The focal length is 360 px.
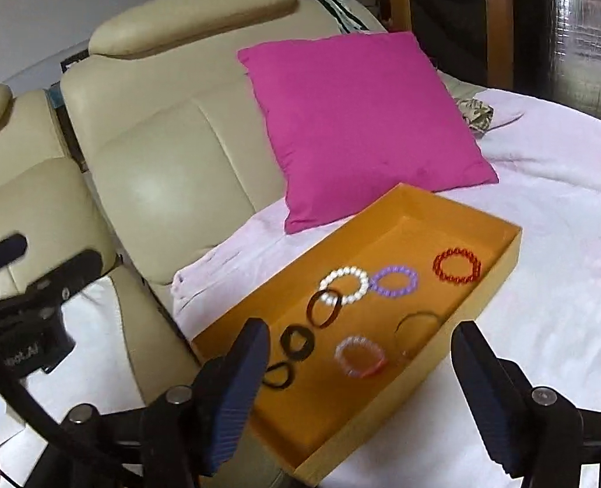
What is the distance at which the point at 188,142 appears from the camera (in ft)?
1.982

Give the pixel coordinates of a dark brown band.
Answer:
[315,304]

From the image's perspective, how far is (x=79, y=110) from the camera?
0.605 meters

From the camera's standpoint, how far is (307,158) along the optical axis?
21.86 inches

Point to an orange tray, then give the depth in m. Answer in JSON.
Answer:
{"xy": [505, 266], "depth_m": 0.363}

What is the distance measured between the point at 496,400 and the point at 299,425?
297 mm

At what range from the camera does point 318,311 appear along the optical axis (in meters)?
0.440

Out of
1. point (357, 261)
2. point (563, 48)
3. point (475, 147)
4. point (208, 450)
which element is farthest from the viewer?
point (563, 48)

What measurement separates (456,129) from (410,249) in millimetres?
279

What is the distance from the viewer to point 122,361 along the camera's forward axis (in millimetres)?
441

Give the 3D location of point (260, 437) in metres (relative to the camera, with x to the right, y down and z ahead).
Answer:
(-0.041, 0.175, 0.291)

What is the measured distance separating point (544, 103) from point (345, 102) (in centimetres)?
51.6

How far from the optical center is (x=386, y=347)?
0.373m

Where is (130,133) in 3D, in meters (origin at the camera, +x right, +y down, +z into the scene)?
(-0.330, -0.201, 0.605)

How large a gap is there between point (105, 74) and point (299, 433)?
2.392 ft

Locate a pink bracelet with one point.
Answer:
(361, 372)

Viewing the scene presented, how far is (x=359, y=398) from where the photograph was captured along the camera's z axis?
0.337 meters

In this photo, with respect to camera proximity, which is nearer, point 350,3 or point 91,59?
point 91,59

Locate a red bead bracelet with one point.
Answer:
(438,266)

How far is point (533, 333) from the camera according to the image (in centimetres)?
32.8

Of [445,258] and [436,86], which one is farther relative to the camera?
[436,86]
